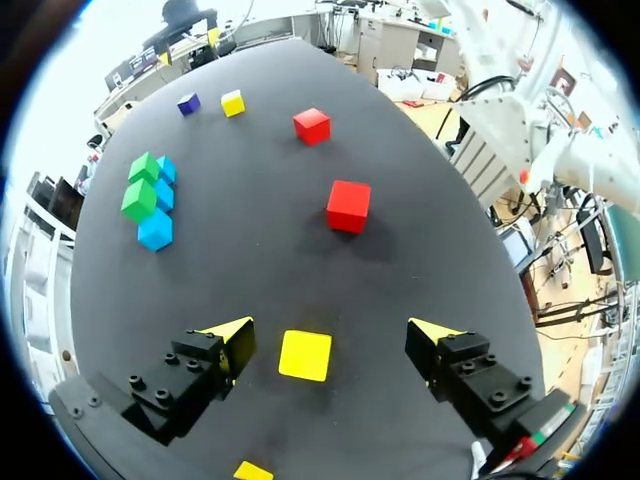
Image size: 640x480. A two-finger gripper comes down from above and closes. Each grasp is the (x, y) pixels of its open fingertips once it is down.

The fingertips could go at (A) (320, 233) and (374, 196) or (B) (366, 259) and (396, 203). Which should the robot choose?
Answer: A

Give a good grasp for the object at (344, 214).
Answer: [[318, 207], [376, 218]]

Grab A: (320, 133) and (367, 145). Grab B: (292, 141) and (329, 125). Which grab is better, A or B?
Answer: B

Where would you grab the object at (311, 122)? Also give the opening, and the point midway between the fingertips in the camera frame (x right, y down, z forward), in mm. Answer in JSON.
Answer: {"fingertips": [[289, 131], [333, 139]], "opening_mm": 56, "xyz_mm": [-22, -127, 221]}

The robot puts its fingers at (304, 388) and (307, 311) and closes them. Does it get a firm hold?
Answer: Yes

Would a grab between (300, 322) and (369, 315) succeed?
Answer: No

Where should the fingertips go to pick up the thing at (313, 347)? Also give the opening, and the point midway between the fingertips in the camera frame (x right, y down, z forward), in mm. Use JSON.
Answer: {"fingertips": [[273, 346], [343, 354]], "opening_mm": 52, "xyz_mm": [-16, 79, 141]}

